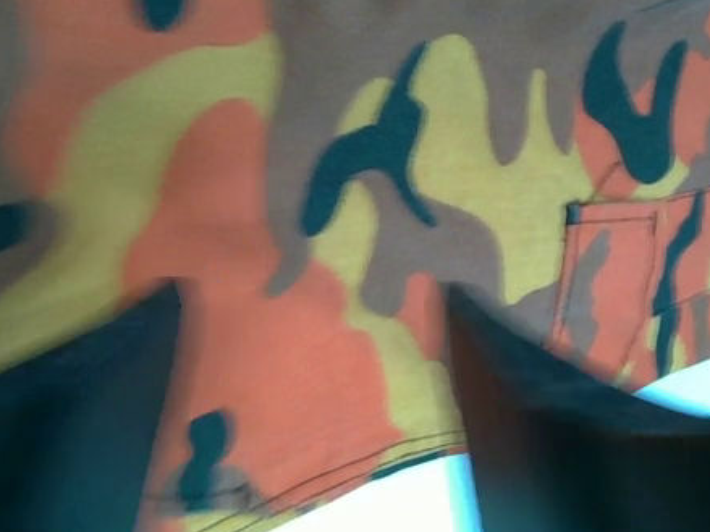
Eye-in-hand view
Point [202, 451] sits 0.24 meters from the camera.
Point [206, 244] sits 0.20 meters from the camera.
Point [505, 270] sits 0.27 meters from the camera.
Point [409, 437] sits 0.30 meters from the camera.
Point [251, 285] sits 0.22 meters from the camera.
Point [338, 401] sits 0.26 meters from the camera.
